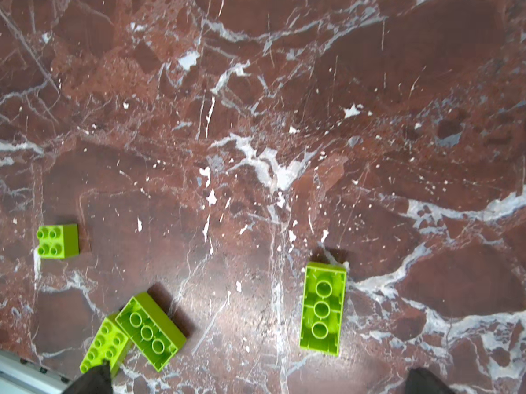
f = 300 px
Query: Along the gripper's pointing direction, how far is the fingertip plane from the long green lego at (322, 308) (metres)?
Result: About 0.123 metres along the axis.
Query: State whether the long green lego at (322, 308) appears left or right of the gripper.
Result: Right, I think.
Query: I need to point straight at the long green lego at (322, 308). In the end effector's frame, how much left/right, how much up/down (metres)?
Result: You'd move 0.059 metres right and 0.090 metres down.
